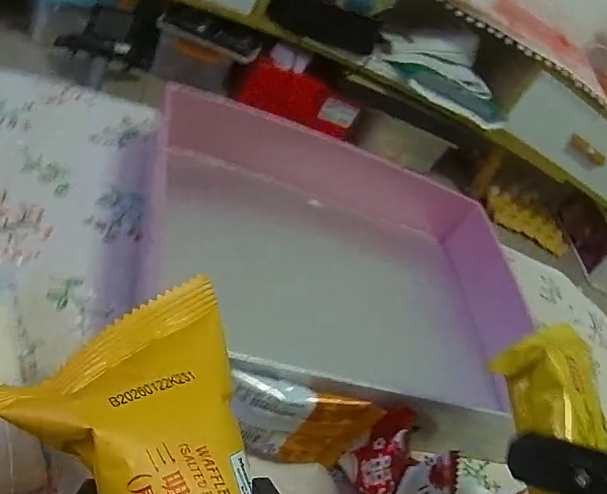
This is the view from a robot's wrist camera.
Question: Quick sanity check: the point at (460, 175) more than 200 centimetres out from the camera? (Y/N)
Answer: N

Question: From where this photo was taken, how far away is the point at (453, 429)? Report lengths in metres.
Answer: 0.279 metres

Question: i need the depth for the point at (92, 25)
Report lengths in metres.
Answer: 0.855 metres

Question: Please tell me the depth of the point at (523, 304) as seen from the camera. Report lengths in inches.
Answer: 14.7 inches

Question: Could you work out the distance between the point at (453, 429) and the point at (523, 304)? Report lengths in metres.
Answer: 0.129 metres

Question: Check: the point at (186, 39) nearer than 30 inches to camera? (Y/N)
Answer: N

